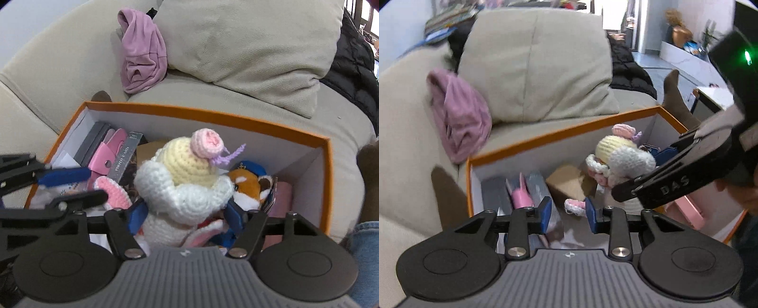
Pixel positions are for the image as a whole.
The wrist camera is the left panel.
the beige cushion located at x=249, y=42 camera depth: 9.8 inches.
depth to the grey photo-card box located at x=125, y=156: 8.4 inches.
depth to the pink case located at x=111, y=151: 8.4 inches.
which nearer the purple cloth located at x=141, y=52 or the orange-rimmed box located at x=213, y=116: The orange-rimmed box.
